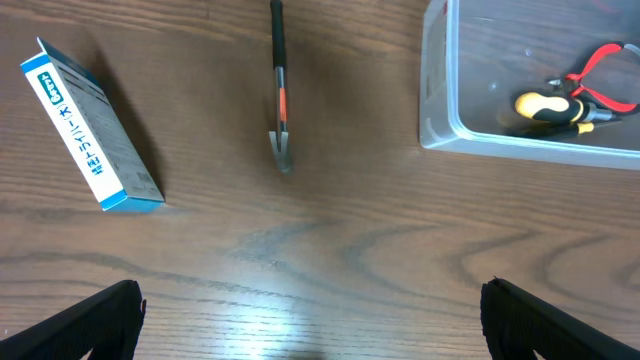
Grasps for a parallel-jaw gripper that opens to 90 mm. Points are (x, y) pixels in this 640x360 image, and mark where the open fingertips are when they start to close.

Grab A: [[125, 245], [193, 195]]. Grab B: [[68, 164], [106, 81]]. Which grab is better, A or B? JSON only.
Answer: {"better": "B", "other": "misses"}

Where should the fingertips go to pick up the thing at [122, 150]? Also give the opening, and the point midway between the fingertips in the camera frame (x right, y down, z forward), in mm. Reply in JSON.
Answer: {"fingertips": [[59, 162], [129, 109]], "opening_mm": 72, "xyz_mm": [-194, -38, 275]}

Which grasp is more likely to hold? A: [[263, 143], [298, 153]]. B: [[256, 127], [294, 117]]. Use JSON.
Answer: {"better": "A", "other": "slips"}

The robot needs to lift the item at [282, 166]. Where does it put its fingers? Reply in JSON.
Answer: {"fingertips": [[263, 157], [302, 148]]}

